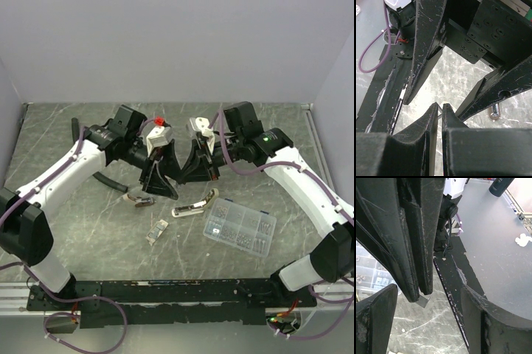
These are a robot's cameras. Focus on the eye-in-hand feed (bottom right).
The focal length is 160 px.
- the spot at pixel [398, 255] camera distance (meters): 0.090
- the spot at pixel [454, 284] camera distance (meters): 0.472
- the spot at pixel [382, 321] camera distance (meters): 0.098
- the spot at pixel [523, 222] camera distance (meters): 0.782
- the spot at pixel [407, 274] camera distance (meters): 0.101
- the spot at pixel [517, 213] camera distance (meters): 0.800
